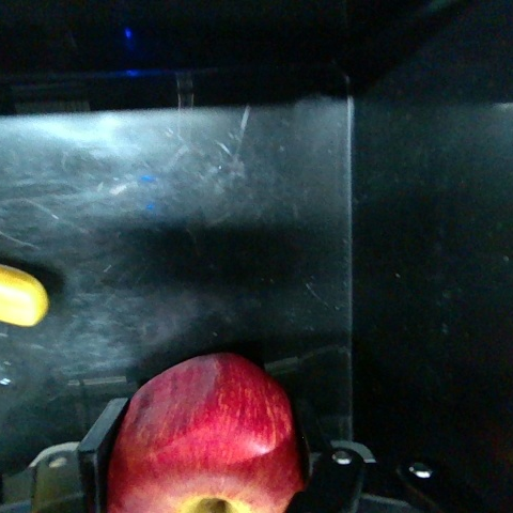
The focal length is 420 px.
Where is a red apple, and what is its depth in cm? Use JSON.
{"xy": [207, 438], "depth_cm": 12.1}
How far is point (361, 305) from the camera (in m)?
0.176
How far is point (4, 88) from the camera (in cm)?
14.1
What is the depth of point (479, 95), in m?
0.104
